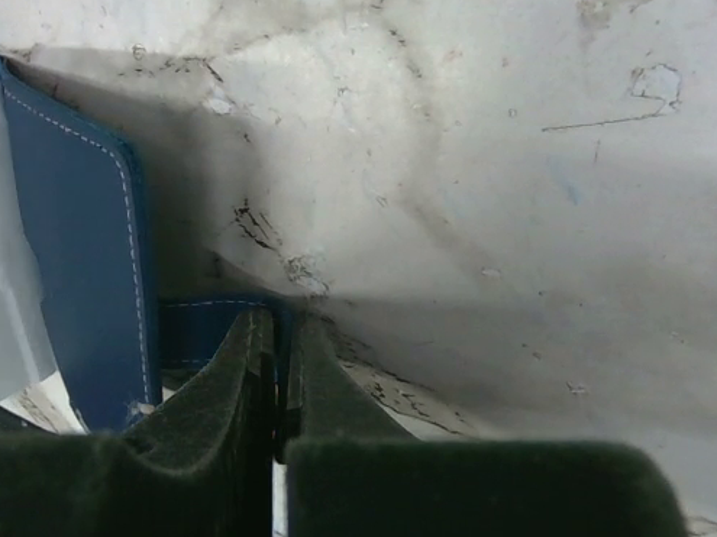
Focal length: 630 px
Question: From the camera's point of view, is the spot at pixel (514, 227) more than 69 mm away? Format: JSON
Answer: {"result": true}

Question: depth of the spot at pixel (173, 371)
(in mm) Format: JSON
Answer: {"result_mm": 166}

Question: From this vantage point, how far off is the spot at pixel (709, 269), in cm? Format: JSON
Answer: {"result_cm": 10.5}

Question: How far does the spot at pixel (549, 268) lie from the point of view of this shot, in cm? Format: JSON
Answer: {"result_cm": 11.7}

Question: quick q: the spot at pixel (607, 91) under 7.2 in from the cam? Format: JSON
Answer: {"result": true}

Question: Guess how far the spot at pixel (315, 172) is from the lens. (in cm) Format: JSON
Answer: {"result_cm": 12.9}

